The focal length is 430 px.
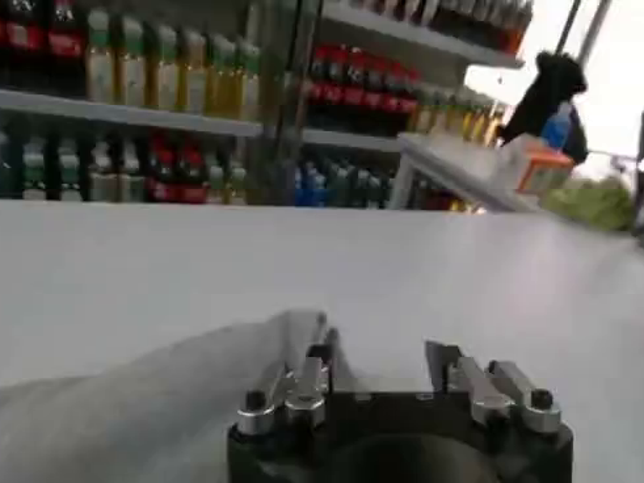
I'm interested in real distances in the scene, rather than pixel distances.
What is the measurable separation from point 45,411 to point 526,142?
1.063 meters

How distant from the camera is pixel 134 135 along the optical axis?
1.357 m

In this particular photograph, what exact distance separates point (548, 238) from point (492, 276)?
0.853ft

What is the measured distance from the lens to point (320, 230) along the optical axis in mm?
545

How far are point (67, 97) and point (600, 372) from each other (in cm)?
118.5

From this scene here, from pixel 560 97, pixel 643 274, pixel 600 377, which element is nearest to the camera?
pixel 600 377

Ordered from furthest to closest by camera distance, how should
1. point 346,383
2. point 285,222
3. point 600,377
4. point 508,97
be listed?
point 508,97 > point 285,222 > point 600,377 > point 346,383

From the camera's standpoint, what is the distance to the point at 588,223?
2.829 feet

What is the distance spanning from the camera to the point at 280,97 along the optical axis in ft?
3.889

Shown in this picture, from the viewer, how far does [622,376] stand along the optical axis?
389mm

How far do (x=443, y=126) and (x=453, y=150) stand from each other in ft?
1.178

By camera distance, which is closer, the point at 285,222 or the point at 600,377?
the point at 600,377

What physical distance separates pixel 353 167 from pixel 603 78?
188.6 cm

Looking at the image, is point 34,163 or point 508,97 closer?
point 34,163

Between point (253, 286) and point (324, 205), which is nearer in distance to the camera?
point (253, 286)

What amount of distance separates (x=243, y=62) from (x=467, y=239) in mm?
879

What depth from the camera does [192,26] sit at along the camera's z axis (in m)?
1.432

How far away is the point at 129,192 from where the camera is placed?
1.219m

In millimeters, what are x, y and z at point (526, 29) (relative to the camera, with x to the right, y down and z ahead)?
(755, -782, 1537)

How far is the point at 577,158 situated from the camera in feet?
4.560

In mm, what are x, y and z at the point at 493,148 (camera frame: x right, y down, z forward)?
(572, -308, 1398)

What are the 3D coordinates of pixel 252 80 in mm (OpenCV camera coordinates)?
(-191, -448, 1230)

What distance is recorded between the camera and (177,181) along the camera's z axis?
1269mm
